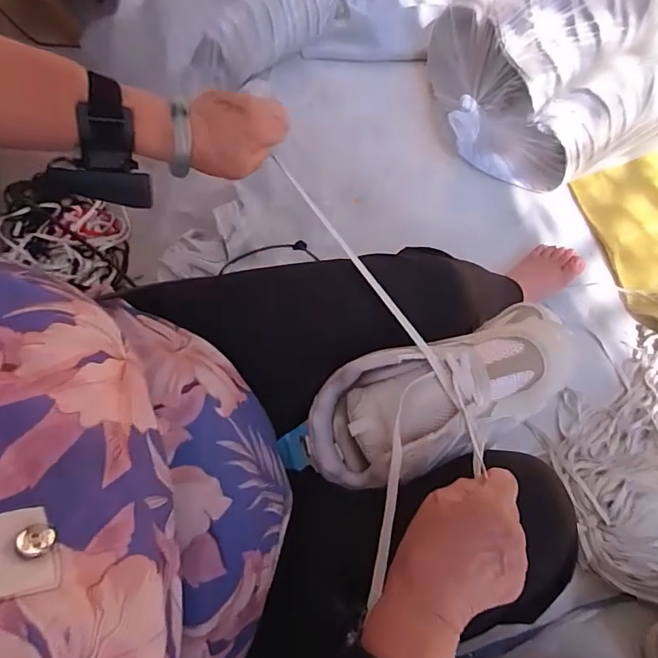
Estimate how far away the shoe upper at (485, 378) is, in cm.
41.6
